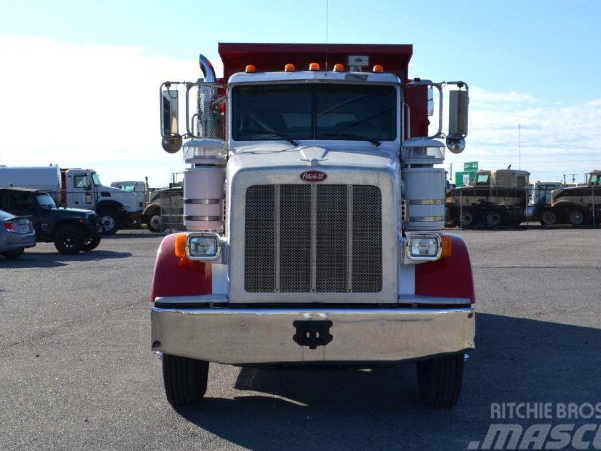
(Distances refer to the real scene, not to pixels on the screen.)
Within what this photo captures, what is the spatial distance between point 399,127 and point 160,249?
2.49 m

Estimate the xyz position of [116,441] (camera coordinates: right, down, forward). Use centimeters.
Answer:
(-123, 144, 545)

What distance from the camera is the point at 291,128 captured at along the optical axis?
7307 millimetres

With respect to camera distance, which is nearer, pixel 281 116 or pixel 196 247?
pixel 196 247

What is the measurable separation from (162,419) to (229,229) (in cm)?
148

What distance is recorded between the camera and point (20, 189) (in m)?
24.5

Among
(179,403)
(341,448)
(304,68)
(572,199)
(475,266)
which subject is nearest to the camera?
(341,448)

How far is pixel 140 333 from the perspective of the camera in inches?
383

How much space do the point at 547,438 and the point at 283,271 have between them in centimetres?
215

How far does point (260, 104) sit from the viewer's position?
739 cm

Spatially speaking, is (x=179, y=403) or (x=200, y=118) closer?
(x=179, y=403)

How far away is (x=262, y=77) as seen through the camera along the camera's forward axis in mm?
7401

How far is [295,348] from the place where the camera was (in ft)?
18.4

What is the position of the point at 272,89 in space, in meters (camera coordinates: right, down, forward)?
(-0.25, -1.23, 7.38)

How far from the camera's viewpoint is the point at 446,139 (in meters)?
7.52

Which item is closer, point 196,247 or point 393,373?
point 196,247

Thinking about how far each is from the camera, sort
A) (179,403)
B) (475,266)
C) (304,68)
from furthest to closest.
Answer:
(475,266) → (304,68) → (179,403)

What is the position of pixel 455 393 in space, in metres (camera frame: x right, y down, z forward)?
(1.18, 1.28, 6.20)

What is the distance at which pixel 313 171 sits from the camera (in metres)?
5.84

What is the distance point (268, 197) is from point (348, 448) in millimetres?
1830

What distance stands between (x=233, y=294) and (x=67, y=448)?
4.98 feet

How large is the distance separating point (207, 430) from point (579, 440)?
2.53m

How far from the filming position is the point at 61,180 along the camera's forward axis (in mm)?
34440
